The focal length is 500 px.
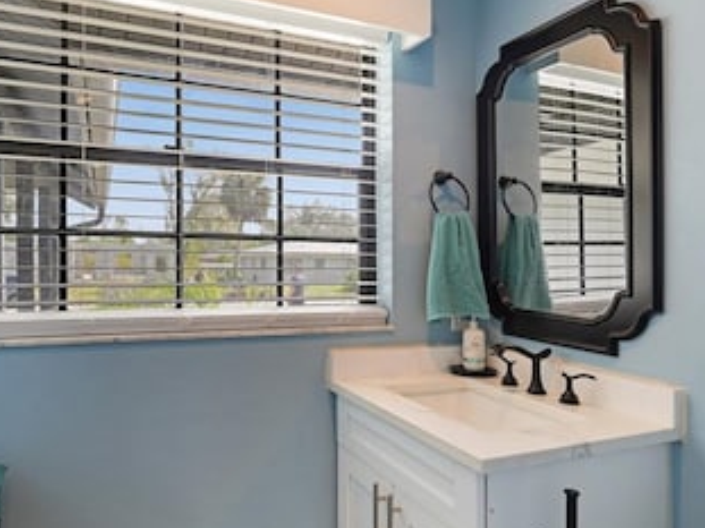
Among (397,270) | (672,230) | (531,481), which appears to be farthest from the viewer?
(397,270)

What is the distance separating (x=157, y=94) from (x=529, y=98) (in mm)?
1136

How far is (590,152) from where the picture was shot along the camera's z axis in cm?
146

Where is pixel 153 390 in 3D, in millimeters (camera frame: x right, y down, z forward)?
(-558, 347, 1296)

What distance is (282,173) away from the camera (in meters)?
1.56

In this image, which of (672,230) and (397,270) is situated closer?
(672,230)

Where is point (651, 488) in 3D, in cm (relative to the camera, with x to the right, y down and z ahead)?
(66, 51, 122)

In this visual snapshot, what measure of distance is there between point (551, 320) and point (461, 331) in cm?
31

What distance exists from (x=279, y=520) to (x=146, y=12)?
1534 mm

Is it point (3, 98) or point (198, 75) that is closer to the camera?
point (3, 98)

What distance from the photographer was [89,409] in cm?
122

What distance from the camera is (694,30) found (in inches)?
48.1

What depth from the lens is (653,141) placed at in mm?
1280

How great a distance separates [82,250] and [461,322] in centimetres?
122

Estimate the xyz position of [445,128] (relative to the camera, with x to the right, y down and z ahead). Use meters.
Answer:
(0.29, -0.46, 1.74)

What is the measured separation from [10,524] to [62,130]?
1.03 metres

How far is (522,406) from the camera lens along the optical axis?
1424 millimetres

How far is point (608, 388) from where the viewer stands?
4.51 ft

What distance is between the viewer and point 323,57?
1.61 metres

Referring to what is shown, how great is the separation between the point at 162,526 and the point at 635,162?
1.56 metres

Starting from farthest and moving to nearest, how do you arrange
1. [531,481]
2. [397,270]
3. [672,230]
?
1. [397,270]
2. [672,230]
3. [531,481]

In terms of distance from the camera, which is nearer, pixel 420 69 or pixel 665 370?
pixel 665 370

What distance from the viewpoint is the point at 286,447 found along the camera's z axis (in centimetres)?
148
